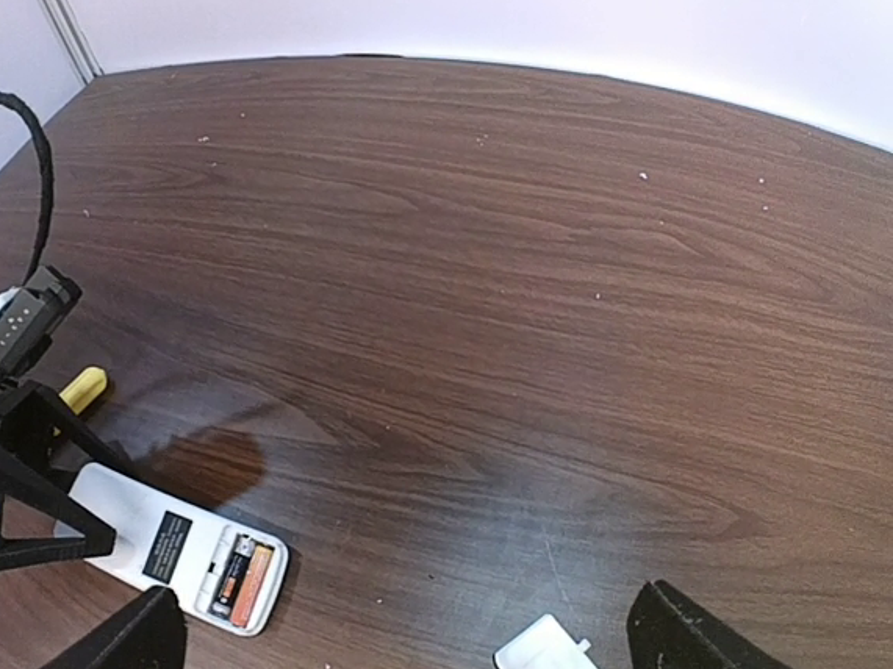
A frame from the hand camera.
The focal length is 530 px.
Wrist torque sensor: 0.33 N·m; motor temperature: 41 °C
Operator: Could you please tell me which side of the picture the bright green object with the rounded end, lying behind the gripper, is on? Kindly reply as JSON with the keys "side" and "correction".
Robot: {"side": "left", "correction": "The object with the rounded end is yellow, not bright green."}
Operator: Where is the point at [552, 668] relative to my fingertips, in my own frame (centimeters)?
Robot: 6.8 cm to the right, 13.3 cm down and 6.5 cm forward.
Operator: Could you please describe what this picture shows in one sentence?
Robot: A black gripper at the left holds a white remote-like device with its battery compartment open on a dark wooden table, with a yellow object behind it and part of another white object at the bottom edge.
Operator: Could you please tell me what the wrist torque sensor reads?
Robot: 0.33 N·m
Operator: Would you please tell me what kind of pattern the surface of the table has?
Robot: Dark brown wood grain
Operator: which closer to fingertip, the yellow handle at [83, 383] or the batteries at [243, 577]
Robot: The batteries.
